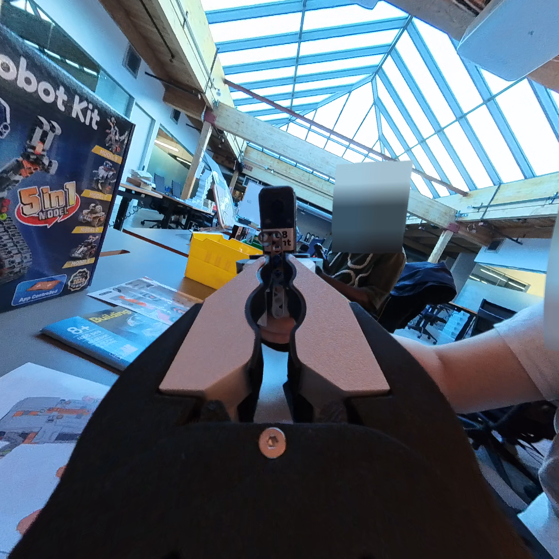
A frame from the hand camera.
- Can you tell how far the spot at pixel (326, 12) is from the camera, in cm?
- 414.7cm
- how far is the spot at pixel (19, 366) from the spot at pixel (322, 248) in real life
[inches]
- 118.4in
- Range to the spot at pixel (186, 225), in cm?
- 459.8cm
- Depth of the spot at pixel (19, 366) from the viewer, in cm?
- 17.9cm
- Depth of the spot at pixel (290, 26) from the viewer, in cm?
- 452.4cm
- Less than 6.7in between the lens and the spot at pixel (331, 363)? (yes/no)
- Yes
